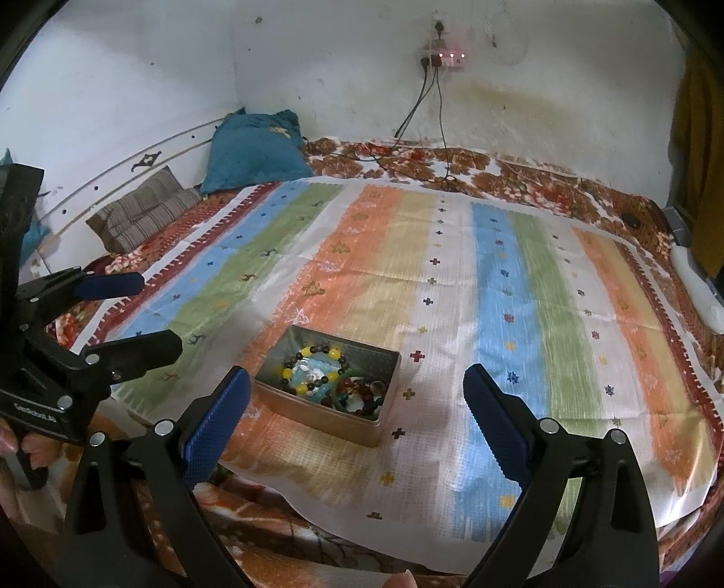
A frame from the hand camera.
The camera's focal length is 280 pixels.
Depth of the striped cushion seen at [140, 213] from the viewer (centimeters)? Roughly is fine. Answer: 64 cm
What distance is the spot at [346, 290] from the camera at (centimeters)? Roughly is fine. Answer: 47 cm
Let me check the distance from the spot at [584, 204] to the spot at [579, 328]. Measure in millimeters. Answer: 647 mm
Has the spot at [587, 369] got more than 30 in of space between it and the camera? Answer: no
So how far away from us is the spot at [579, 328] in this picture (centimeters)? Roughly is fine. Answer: 38 cm
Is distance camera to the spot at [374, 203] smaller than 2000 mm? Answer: yes
